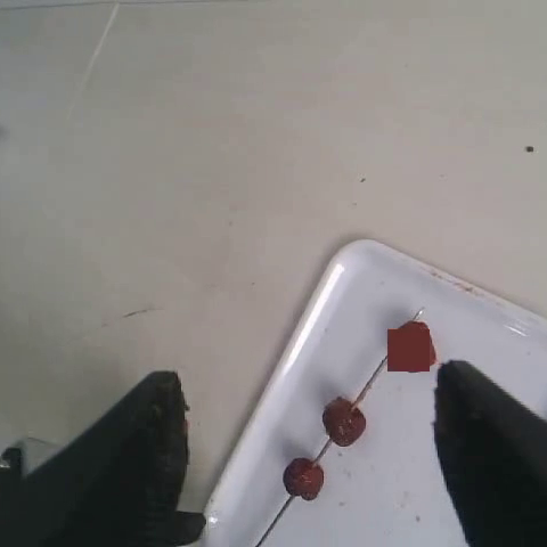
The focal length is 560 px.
To push the white tray @ 384,496 aside, should the gripper travel along the right or left part of the frame?
Right
Suppose the robot wants the white tray @ 384,496 to leave its view as fast as possible. Should it rotate the camera left or right?
Left
